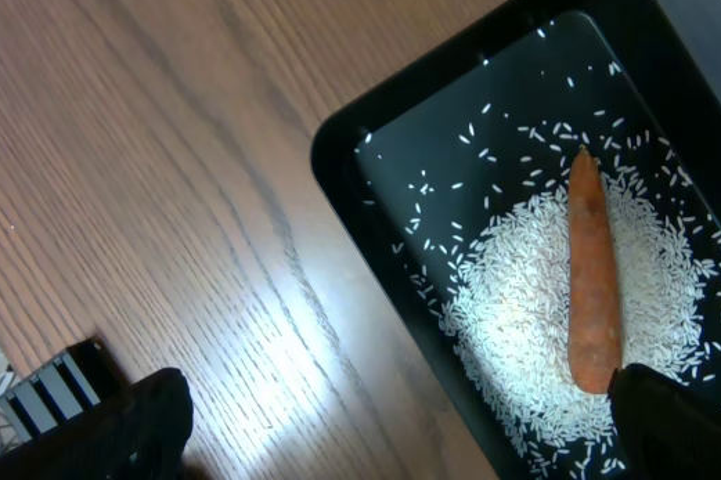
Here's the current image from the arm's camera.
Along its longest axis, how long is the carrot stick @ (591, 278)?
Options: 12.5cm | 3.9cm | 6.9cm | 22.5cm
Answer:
12.5cm
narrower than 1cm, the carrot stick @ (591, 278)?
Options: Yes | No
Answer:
No
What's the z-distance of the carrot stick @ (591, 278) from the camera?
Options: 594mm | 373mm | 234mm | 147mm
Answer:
234mm
